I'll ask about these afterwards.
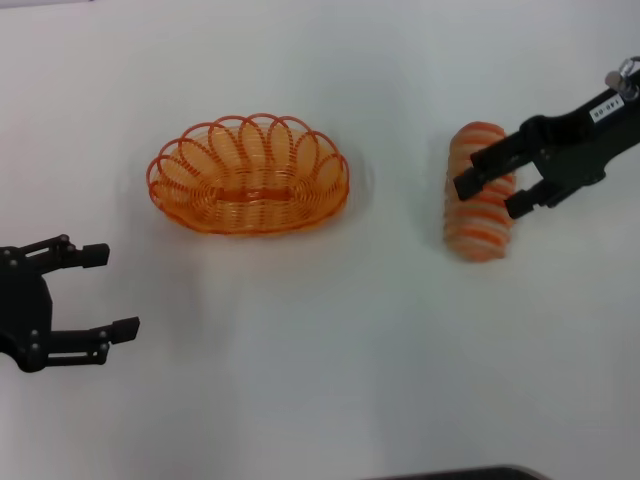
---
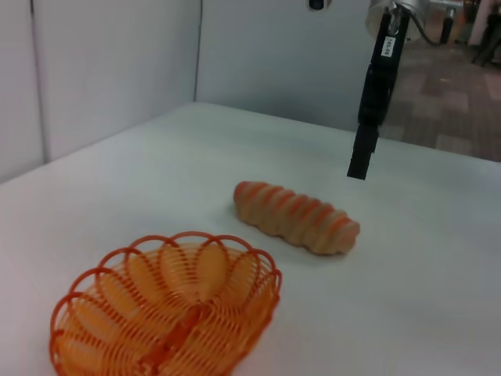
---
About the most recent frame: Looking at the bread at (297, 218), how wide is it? About 5.2 centimeters, judging by the image.
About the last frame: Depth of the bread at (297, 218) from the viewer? Somewhere near 46.2 centimeters.
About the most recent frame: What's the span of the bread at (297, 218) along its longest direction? Somewhere around 13.4 centimeters.
